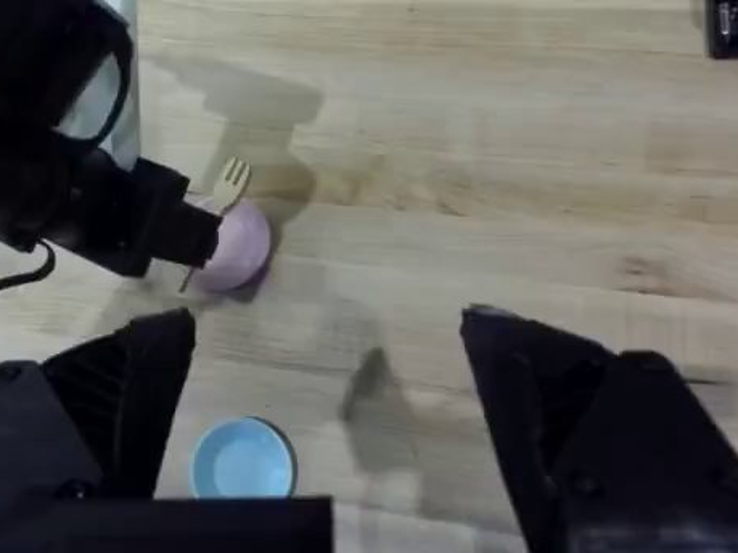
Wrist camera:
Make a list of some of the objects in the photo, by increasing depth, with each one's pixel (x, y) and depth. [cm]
light blue bowl: [237, 458]; 44.5 cm
pink cup: [245, 241]; 47.7 cm
wooden fork: [237, 174]; 49.7 cm

